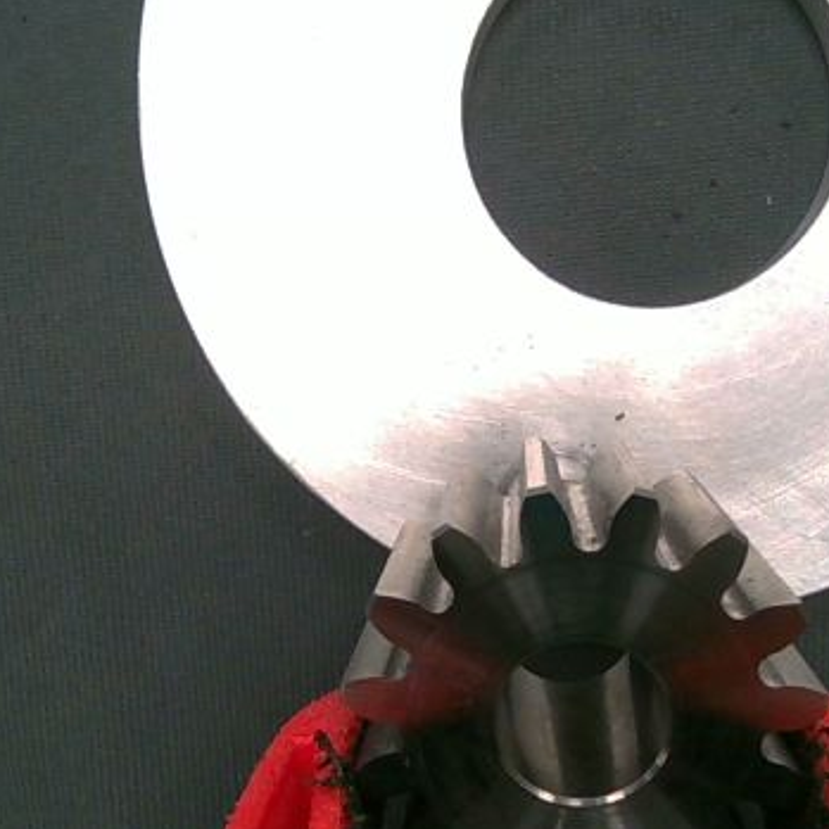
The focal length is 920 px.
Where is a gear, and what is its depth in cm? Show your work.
Location: (602, 625)
Edges: (424, 796), (762, 558)
Apparent size = √((762 - 424)² + (796 - 558)²) = 413 px
Physical size ≈ 3.7 cm
Distance from the camera = focal length × physical size / apparent size = 920 × 3.7 / 413 = 8.2 cm
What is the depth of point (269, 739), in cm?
14.2
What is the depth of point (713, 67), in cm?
12.5
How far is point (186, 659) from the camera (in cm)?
14.0
